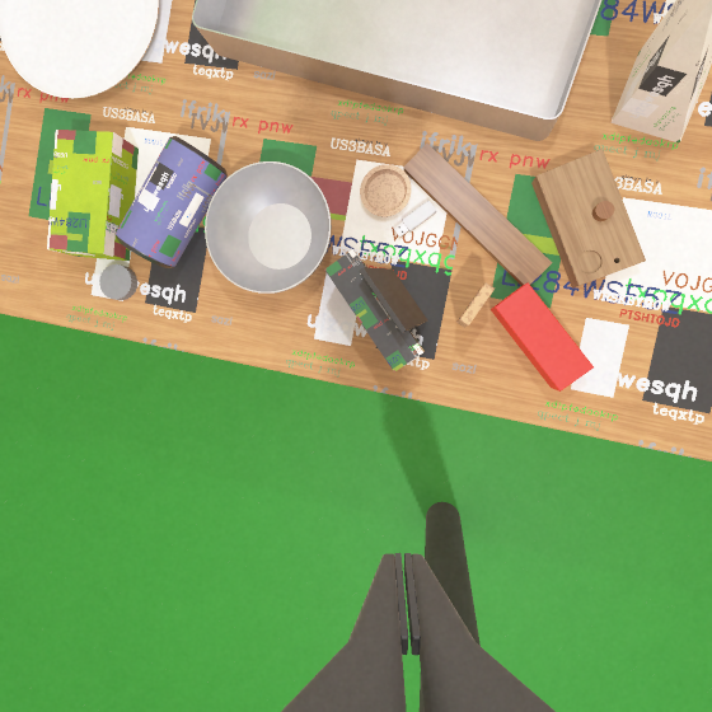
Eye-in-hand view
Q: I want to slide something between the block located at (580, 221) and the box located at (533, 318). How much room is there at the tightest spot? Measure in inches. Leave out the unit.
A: 1.5
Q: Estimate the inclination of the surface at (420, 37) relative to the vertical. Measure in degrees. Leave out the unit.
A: 90
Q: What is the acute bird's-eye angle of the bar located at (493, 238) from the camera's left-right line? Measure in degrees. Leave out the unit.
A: 45
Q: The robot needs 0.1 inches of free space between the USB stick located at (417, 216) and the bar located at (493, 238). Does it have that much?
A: yes
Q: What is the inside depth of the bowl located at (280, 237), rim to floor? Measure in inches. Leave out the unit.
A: 1.7
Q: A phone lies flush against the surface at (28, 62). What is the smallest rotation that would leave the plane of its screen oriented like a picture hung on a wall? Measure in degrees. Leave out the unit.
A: 64
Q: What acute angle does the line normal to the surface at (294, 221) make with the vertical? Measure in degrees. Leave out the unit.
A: 0
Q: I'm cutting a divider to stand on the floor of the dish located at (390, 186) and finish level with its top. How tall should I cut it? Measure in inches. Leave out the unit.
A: 0.3
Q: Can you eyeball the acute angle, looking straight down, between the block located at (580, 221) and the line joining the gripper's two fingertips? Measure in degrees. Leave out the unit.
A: 69
